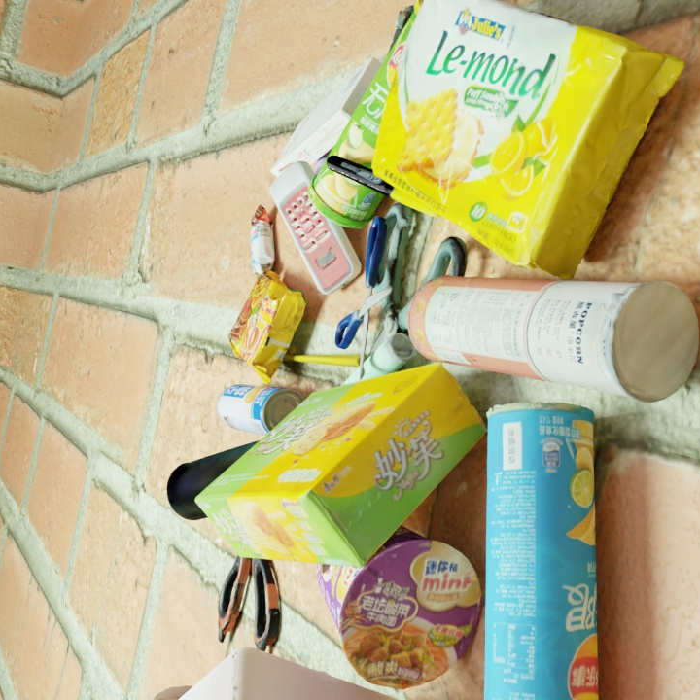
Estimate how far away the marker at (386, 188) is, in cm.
79.8
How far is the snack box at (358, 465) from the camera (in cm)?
72.1
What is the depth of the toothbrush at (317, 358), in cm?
91.4
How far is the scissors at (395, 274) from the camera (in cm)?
78.3
